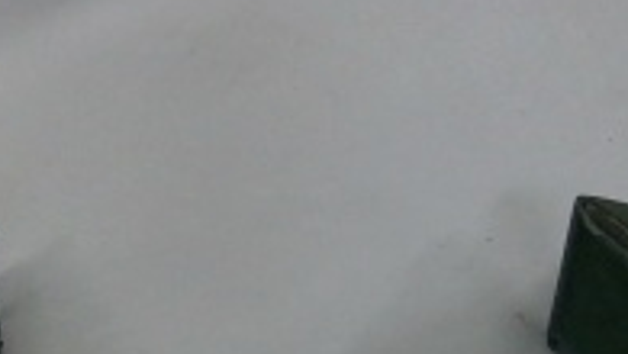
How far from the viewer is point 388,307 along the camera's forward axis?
10.6cm

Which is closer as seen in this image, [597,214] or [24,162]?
[597,214]

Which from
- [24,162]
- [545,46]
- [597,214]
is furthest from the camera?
[545,46]

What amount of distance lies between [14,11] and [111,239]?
51 mm

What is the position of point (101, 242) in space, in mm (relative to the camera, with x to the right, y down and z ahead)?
(-33, 10, 105)

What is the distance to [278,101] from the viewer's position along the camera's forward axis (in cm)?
12.3

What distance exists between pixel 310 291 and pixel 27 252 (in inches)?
1.73

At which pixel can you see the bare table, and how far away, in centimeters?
[272, 326], 10.2 centimeters

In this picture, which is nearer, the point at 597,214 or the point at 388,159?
the point at 597,214

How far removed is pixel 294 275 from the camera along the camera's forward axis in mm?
106

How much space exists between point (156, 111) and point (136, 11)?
2.3 centimetres

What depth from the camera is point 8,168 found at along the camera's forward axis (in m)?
0.109

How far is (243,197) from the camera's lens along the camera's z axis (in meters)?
0.112

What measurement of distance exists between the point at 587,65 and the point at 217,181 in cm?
7.1

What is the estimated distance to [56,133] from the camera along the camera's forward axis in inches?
4.48

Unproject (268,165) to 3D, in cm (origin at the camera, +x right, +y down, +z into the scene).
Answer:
(-0.8, -0.2, 11.6)

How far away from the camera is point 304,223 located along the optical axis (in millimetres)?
111

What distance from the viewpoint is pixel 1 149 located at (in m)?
0.111
